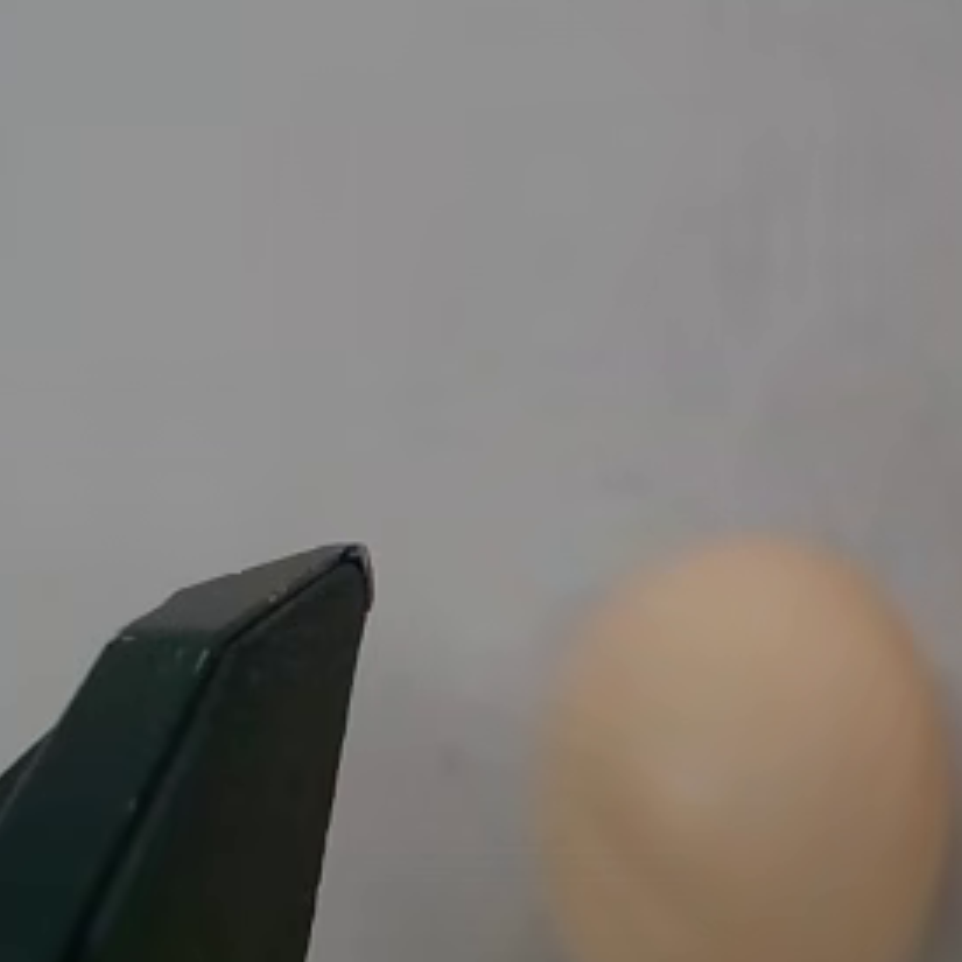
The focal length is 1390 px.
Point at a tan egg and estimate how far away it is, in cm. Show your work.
Location: (746, 795)
Edges: (540, 809), (949, 809)
Size in pixels = 949 - 540 = 409 px
True size ≈ 3.5 cm
Distance = focal length · true size / size in pixels = 1390 · 3.5 / 409 = 11.9 cm
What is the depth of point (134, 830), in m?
0.065
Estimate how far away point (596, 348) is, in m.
0.170
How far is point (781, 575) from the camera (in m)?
0.125
